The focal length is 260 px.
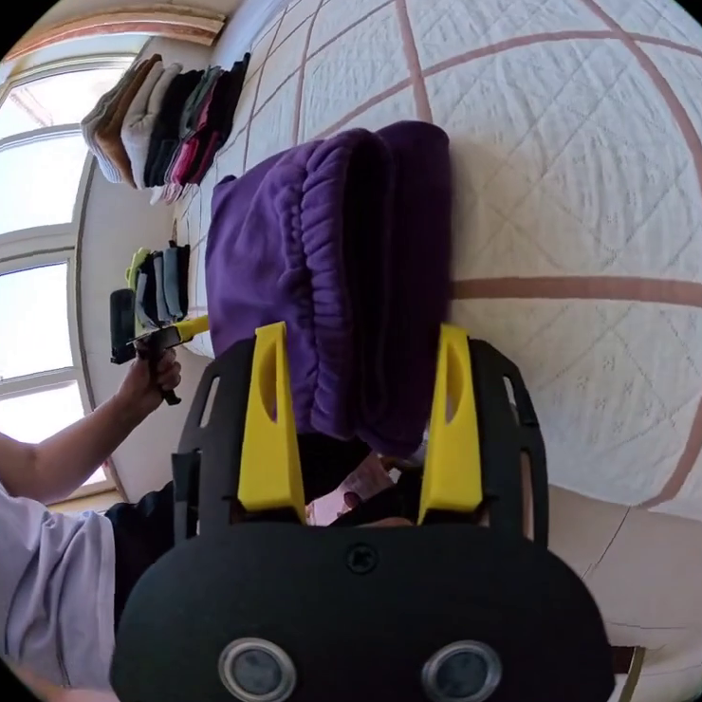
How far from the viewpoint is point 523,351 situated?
0.456ft

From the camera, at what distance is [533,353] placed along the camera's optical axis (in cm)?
13.4

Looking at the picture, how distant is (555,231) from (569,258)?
1.7cm

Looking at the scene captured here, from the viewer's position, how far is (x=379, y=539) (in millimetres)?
46

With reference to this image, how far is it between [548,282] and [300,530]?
0.161 metres

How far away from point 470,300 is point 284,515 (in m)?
0.157

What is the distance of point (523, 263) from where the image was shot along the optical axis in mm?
130

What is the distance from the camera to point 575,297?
11.1cm

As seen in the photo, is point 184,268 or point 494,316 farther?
point 184,268

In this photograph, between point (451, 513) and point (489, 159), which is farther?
point (489, 159)

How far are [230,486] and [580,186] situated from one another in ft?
0.665

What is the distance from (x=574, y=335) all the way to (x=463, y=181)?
118mm

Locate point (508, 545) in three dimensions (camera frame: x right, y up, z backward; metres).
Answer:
(0.033, -0.042, -0.041)

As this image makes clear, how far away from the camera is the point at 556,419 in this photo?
12.8 cm

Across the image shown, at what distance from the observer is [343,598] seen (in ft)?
0.121

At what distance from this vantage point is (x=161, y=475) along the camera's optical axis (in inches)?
45.71

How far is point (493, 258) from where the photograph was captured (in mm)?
142

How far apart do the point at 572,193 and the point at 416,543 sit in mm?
174

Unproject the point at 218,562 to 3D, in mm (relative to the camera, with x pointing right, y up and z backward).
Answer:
(-29, -44, -42)

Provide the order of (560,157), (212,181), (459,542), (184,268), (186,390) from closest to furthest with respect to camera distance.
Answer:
1. (459,542)
2. (560,157)
3. (212,181)
4. (184,268)
5. (186,390)

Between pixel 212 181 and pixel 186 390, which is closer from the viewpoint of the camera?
pixel 212 181

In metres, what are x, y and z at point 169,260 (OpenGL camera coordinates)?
(-0.635, 0.316, -0.778)

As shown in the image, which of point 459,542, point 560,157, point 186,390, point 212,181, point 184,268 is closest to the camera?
point 459,542
